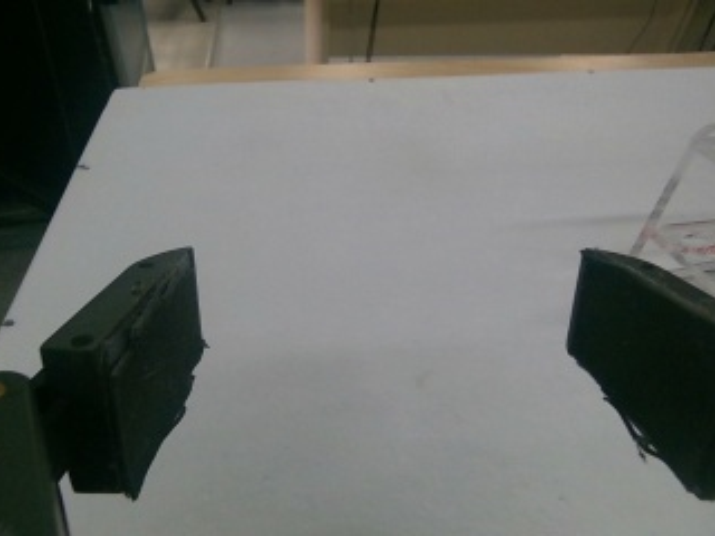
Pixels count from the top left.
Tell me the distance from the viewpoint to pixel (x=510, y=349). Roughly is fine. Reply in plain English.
From the lens, pixel (x=510, y=349) is about 19 centimeters away.

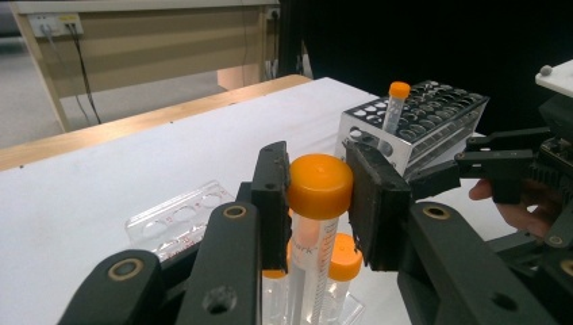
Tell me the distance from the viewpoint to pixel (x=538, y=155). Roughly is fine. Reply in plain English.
From the lens, pixel (x=538, y=155) is about 21 centimeters away.

